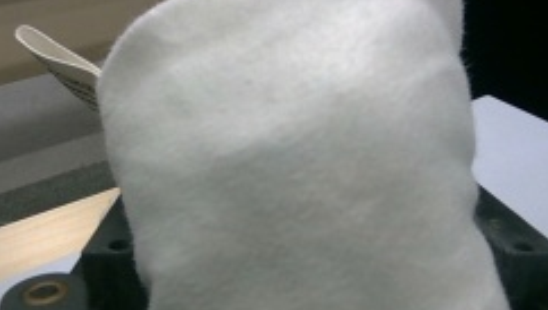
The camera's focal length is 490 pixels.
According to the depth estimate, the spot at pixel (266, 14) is 6.1cm from the camera.
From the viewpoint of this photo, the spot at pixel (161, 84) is 6.4cm away.
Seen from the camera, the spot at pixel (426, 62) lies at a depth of 6.3cm.
